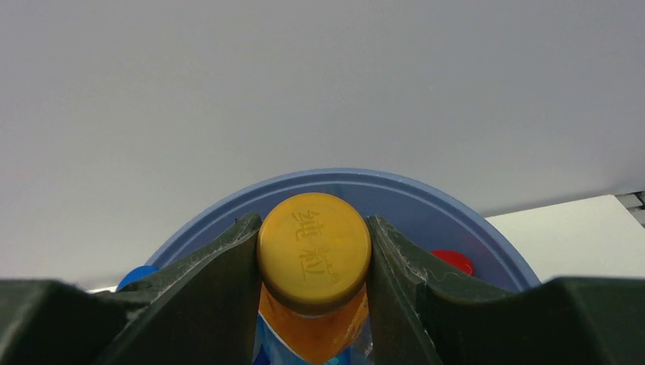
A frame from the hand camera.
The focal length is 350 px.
depth from camera for point (98, 250)
Answer in millimeters. Digits only.
514
For this image, determine the depth of point (638, 234). Answer in millimeters. Digits only.
448
How far is point (258, 78) from point (98, 250), in millimeters? Digits only.
382
Please tell me the depth of point (296, 46) as seen from the camera. Answer in millimeters. Digits only.
317
Point (25, 118) and point (119, 193): which of them is farther from the lens?
point (119, 193)
Estimate the camera's range to point (258, 78). Answer in millimeters. Digits only.
337
Guess how far point (449, 36) is from the lens. Answer in millimeters. Digits only.
319
